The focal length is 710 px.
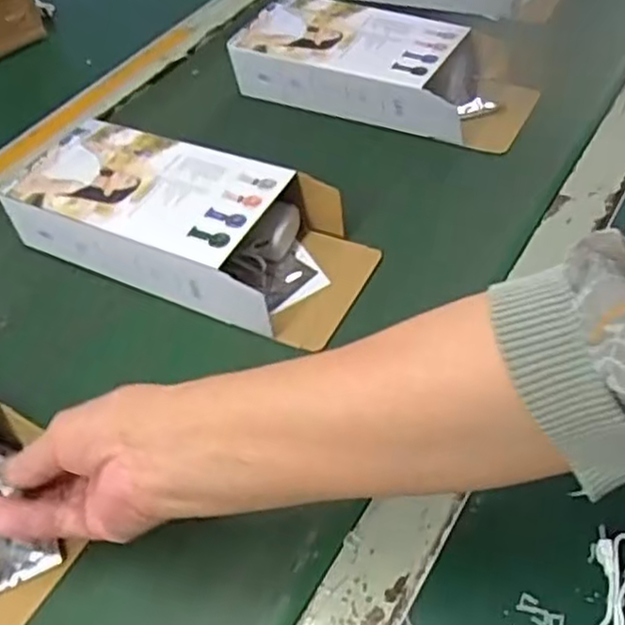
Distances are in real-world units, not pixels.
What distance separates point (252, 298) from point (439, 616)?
20.8 centimetres

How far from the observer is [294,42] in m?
0.587

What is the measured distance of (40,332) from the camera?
0.502 m

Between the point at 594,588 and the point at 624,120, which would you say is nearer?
the point at 594,588

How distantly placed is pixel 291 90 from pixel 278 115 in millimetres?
32

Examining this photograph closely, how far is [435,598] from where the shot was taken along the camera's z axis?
336mm

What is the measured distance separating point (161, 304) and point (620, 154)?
1.151 ft

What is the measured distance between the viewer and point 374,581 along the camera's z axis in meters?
0.350

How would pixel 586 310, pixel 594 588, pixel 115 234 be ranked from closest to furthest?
pixel 586 310, pixel 594 588, pixel 115 234

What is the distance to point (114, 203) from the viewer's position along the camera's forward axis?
19.20 inches

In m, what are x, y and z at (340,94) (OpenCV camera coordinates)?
(0.023, -0.179, 0.571)

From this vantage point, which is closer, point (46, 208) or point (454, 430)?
point (454, 430)

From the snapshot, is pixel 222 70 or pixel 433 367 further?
pixel 222 70

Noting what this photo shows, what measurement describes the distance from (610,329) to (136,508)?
20.9 cm

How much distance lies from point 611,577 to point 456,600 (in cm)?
7.1

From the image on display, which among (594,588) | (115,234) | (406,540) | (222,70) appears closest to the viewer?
(594,588)

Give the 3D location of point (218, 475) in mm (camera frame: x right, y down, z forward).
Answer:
(-37, 66, 300)

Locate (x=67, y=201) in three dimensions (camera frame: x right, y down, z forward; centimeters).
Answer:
(-16.4, -7.6, 49.2)

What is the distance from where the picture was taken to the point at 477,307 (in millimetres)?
284

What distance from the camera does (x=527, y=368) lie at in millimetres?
260

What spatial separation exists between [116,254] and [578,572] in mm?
342

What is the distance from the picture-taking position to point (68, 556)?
1.277 ft

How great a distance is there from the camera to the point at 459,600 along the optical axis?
334 millimetres
